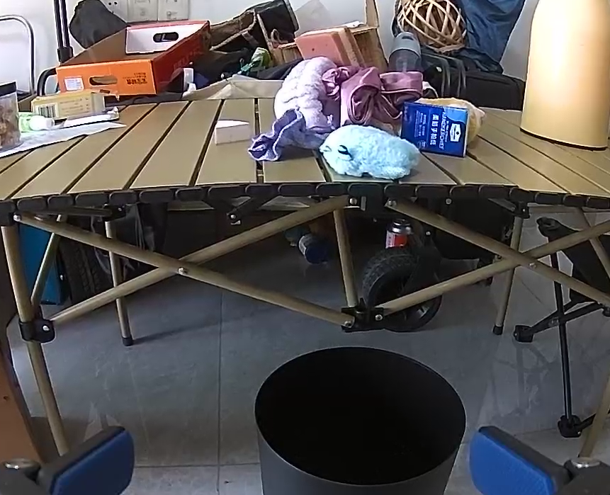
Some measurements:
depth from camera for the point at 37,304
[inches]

It's 23.9 in away.

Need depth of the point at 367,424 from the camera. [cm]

It's about 64.4 cm away.

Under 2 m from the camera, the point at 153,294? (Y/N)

Y

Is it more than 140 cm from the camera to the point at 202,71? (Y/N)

N

